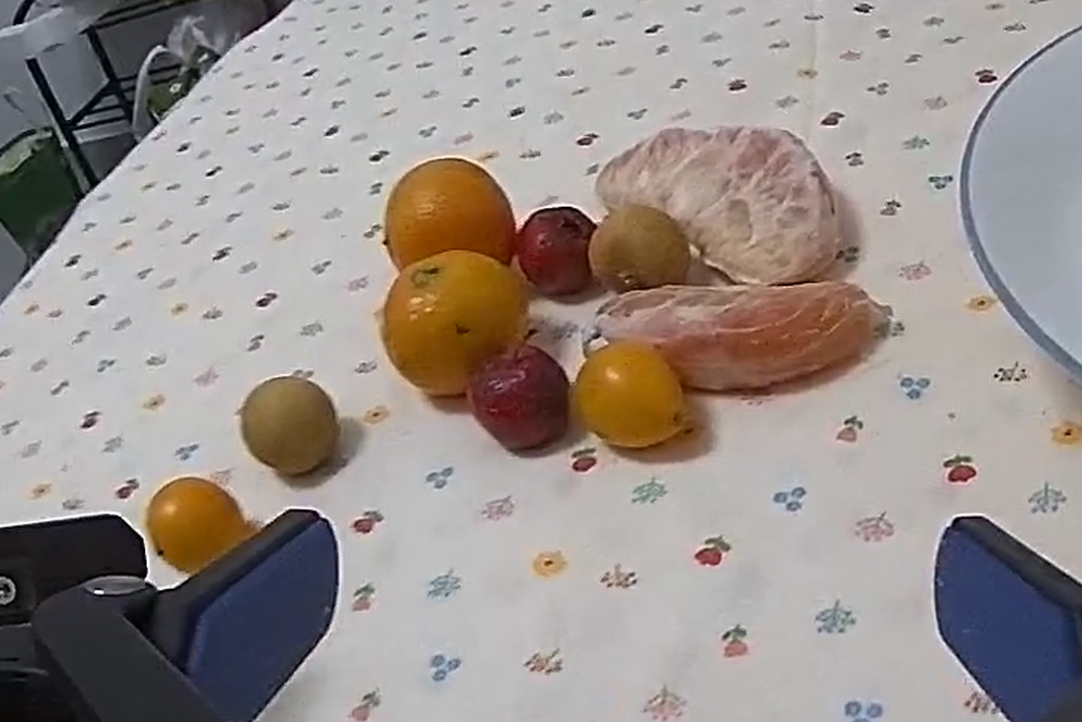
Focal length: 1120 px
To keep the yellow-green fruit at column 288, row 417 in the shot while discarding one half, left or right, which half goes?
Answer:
Right
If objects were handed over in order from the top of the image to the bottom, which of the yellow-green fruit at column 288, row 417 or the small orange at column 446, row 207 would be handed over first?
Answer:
The small orange
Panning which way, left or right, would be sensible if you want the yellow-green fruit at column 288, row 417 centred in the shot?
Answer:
Left
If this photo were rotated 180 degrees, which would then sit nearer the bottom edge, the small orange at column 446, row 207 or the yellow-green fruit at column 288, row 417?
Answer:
The small orange
